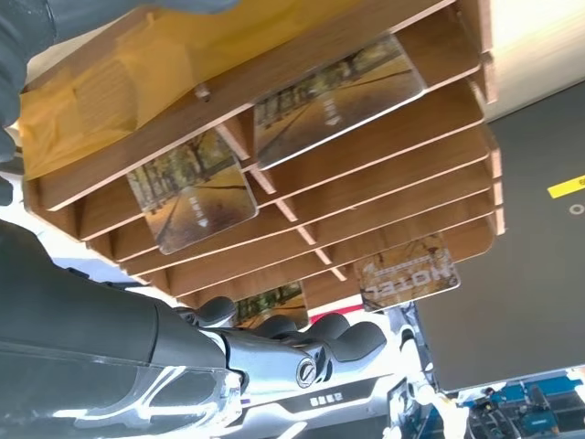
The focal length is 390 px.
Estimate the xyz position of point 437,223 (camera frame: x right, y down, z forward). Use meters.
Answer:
(0.085, 0.003, 0.235)

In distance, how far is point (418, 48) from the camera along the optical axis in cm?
16.3

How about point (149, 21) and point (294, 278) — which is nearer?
point (149, 21)

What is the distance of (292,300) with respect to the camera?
0.262 metres

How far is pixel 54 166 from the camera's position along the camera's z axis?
180 mm

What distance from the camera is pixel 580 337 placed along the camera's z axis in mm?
299

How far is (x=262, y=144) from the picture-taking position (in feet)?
0.442

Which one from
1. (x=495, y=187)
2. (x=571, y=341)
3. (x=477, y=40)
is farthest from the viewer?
(x=571, y=341)

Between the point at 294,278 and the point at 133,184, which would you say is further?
the point at 294,278

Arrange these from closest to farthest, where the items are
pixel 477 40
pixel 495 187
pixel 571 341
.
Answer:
1. pixel 477 40
2. pixel 495 187
3. pixel 571 341

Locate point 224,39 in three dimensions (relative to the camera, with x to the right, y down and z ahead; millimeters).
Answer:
(-28, -73, 159)

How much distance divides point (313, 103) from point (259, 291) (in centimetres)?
16.2

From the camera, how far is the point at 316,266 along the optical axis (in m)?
0.257

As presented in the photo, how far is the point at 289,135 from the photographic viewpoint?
0.132m

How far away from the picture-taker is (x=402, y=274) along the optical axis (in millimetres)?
231

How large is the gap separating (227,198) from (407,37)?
4.03 inches

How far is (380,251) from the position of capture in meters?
0.243

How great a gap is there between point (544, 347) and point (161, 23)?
342mm

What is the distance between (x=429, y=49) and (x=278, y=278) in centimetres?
16.3

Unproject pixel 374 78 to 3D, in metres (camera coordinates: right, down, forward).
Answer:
(0.026, -0.046, 0.129)

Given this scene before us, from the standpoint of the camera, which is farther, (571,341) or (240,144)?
(571,341)

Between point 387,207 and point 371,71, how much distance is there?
0.345 ft

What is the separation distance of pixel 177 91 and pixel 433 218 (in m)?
0.160
